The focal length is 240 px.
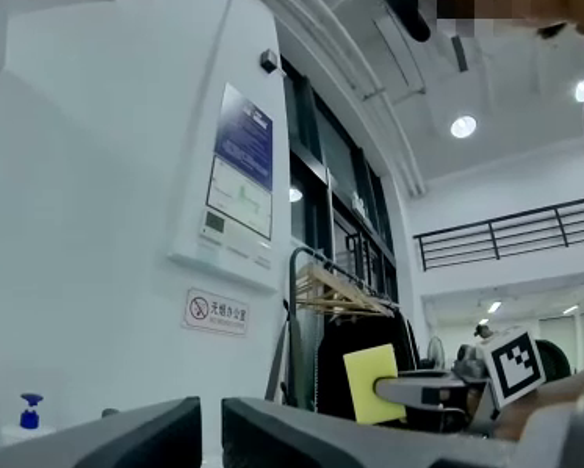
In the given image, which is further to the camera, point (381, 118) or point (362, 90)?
point (381, 118)

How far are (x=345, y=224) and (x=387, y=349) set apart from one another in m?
2.755

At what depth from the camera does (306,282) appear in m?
1.035

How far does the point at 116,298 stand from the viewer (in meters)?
0.414

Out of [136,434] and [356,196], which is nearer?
[136,434]

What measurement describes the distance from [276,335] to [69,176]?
80.7cm

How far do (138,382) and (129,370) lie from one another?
1.59 inches

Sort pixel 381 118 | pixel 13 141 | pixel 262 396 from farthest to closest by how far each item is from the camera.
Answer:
pixel 381 118
pixel 262 396
pixel 13 141

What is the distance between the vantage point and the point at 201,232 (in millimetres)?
628

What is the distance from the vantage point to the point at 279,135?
4.130ft

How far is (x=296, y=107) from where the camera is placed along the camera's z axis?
3.259 m

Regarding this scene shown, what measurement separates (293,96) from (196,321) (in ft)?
11.700

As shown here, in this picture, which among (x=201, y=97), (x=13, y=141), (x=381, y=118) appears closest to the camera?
(x=13, y=141)

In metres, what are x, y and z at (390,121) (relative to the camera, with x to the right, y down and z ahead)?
(2.139, -2.370, 5.098)

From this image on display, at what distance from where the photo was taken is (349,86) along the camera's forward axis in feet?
14.549

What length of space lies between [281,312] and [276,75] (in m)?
1.571

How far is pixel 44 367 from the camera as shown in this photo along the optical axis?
23.2cm

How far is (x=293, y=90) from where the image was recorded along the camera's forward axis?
3.457 metres

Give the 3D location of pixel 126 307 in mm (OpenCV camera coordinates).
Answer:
(-370, 159, 426)

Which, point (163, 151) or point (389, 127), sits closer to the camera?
point (163, 151)

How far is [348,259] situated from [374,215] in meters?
1.677

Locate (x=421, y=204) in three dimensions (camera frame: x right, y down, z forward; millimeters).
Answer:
(3363, -835, 6315)

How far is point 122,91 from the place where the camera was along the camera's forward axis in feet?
1.926
